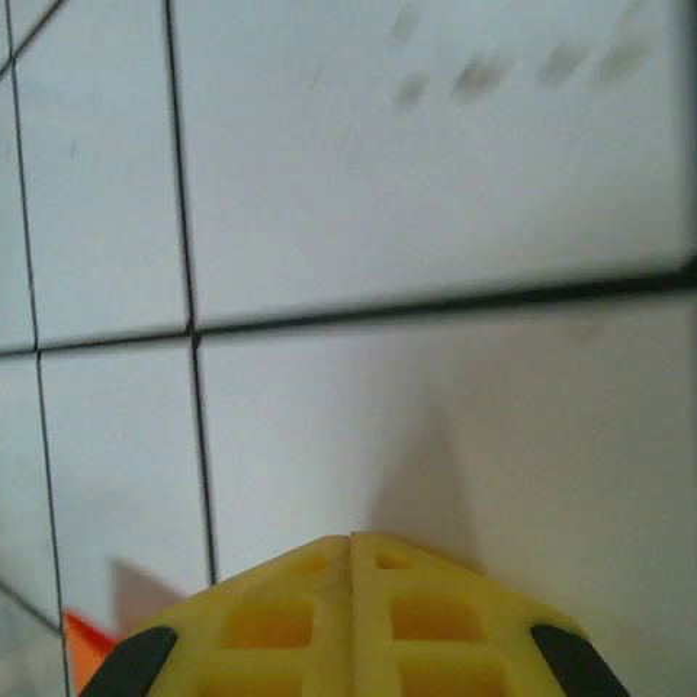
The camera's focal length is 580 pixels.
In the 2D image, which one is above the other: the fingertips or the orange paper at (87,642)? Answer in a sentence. In the 2D image, the fingertips are above the orange paper at (87,642).
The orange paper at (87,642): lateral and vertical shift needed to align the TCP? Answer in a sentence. Before approaching the orange paper at (87,642), the arm must first move 80 mm to the left and 87 mm down.
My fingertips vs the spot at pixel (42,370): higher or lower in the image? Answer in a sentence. In the image, the fingertips appear lower than the spot at pixel (42,370).
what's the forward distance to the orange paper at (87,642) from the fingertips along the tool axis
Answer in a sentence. Only counting the approach direction, the orange paper at (87,642) is forward of the fingertip plane by 50 mm.
